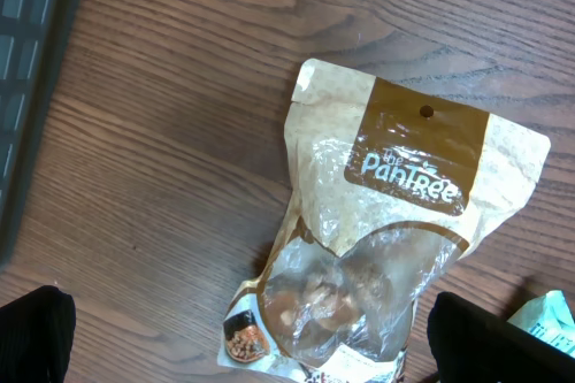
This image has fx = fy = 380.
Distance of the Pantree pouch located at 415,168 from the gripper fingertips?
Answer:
about 156 millimeters
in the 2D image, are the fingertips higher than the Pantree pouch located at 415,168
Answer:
no
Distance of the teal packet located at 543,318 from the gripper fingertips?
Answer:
about 229 millimeters
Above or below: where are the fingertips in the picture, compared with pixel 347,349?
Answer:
above
